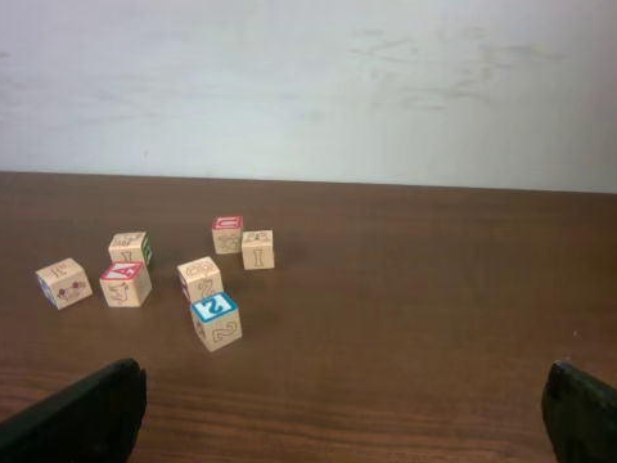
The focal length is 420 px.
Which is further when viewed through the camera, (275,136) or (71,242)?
(275,136)

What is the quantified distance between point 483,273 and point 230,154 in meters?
0.400

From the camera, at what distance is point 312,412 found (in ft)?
0.934

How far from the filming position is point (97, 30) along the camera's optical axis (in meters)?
0.575

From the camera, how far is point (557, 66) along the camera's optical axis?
0.499 metres

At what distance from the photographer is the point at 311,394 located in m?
0.297

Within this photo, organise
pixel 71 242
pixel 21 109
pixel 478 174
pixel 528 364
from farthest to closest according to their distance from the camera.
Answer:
pixel 21 109 → pixel 478 174 → pixel 71 242 → pixel 528 364

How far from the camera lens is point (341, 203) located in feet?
1.856

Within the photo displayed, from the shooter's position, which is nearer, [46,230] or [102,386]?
[102,386]

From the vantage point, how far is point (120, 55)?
0.588m

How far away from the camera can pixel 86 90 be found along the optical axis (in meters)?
0.620

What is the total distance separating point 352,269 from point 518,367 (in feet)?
0.592

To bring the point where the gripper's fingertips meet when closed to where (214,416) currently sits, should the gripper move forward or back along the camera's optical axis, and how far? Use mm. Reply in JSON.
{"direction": "forward", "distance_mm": 192}

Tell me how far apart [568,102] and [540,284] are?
0.278m

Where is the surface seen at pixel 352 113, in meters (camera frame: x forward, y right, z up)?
(0.574, 0.062, 0.163)

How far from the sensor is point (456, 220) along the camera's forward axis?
51.4cm

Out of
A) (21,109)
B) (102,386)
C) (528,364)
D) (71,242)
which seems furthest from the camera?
(21,109)

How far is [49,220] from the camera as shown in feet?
1.809

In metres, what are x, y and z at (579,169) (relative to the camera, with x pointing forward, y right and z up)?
(0.557, 0.383, 0.088)

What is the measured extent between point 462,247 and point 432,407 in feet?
0.733

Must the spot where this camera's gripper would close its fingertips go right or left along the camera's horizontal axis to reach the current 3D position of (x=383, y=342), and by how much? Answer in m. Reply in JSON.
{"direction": "right", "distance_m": 0.054}

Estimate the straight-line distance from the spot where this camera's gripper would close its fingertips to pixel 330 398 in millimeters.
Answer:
216

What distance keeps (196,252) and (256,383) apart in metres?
0.203

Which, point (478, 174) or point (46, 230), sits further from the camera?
point (478, 174)

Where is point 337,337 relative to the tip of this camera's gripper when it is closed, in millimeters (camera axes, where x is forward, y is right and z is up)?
(250, 17, -53)

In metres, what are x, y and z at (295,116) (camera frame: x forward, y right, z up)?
(0.589, -0.018, 0.162)

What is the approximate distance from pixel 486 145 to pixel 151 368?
1.613ft
